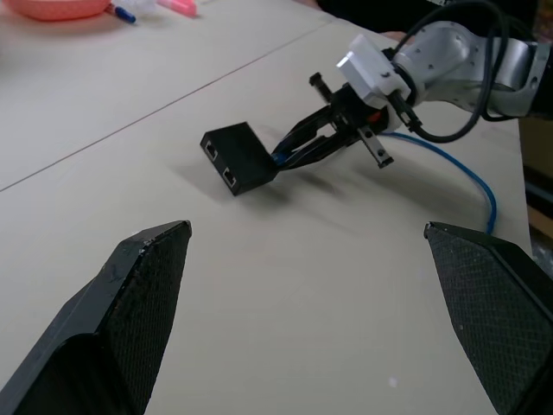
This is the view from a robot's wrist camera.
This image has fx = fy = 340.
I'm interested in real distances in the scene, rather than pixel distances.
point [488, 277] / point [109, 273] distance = 0.079 m
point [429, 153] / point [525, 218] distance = 0.120 m
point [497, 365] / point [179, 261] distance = 0.077 m
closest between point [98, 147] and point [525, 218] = point [98, 147]
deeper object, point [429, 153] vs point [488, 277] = point [429, 153]
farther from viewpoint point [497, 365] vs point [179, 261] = point [179, 261]
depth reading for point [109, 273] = 0.066 m
